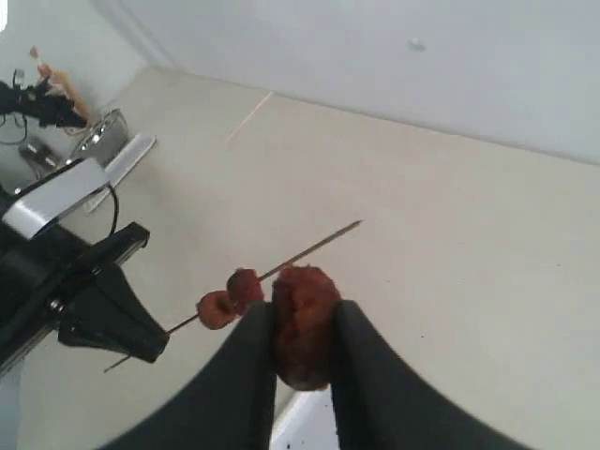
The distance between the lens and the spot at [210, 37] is 94.2cm.
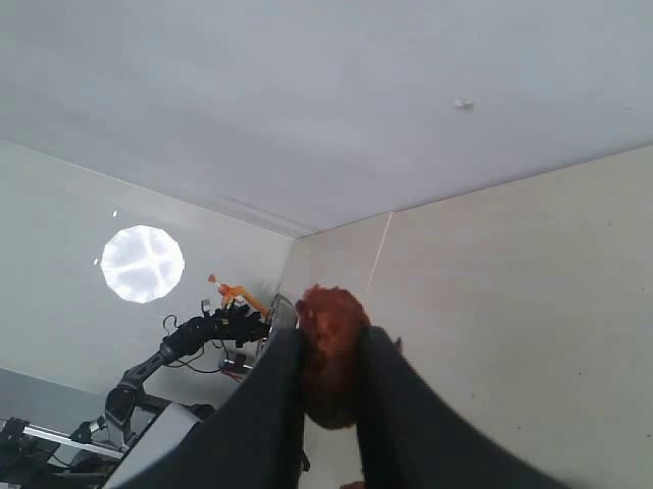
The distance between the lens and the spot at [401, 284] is 76.3cm.
